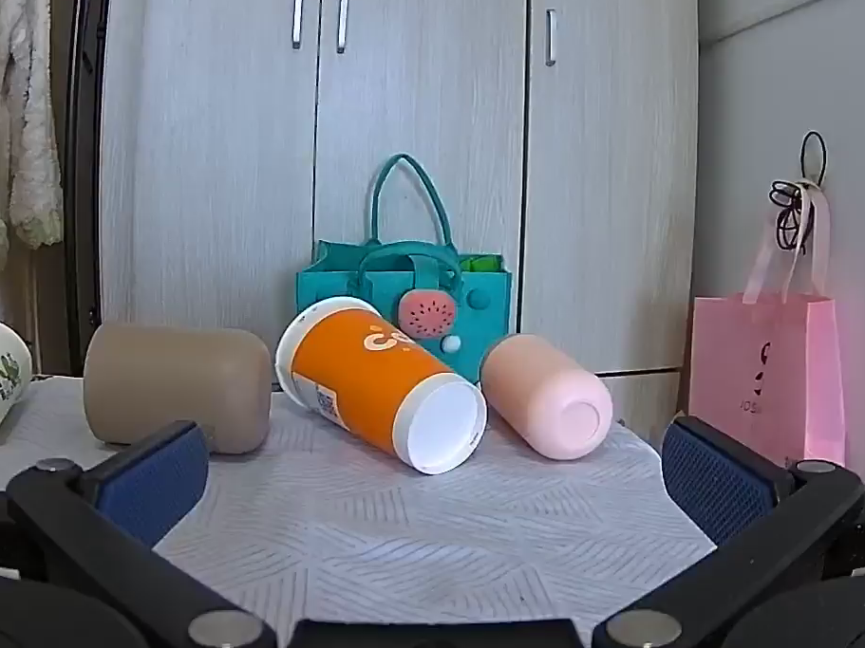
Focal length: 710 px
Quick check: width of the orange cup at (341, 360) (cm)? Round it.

7 cm

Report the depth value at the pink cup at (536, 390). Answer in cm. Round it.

43 cm

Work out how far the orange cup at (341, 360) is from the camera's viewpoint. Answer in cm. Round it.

44 cm

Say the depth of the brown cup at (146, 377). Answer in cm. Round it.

38 cm

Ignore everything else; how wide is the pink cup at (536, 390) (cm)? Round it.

6 cm

